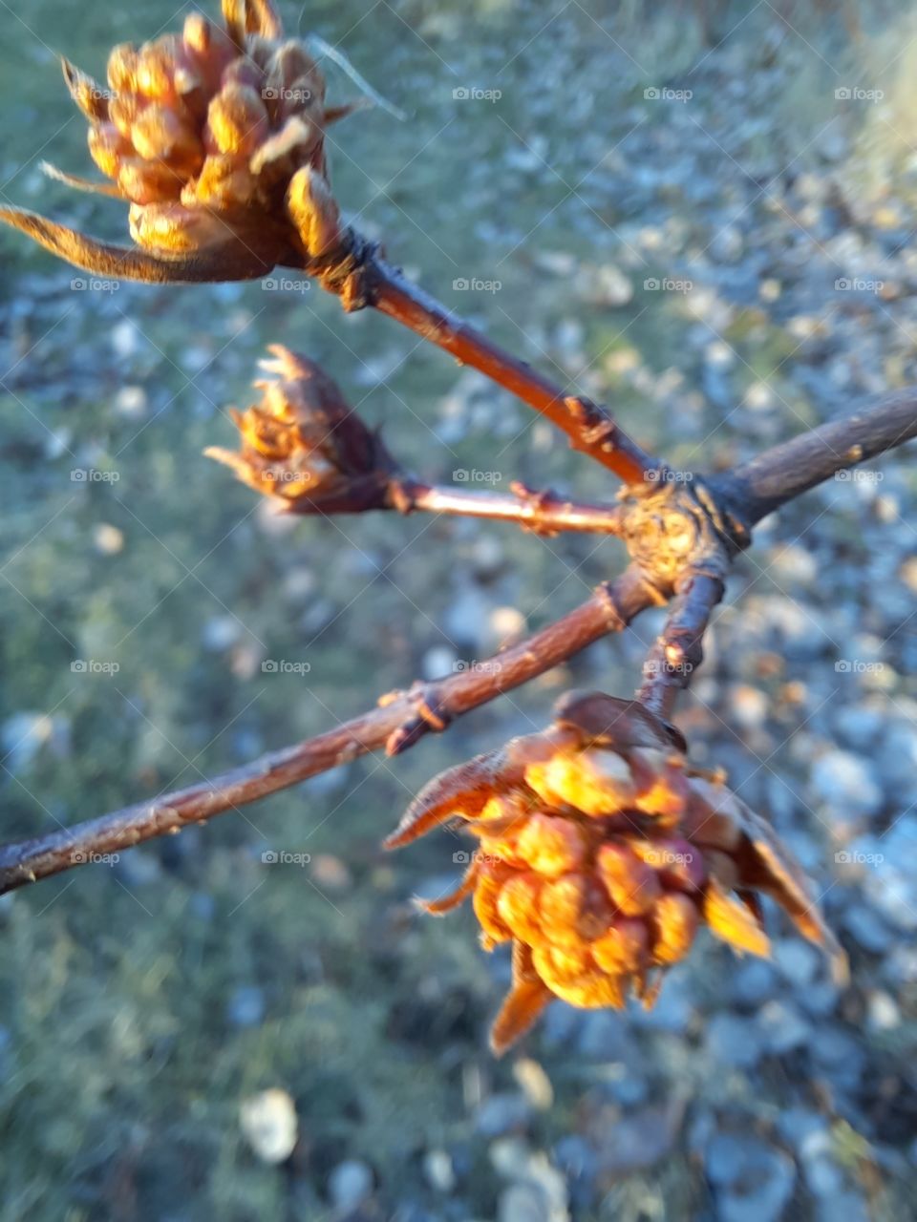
Give your best guess for how wide the budding flower cluster near (607, 858) is.
A: 0.230 m
B: 0.109 m
C: 0.051 m
D: 0.024 m
D: 0.024 m
Depth of the budding flower cluster near (607, 858) from the viewer?
A: 0.127 m
B: 0.067 m
B: 0.067 m
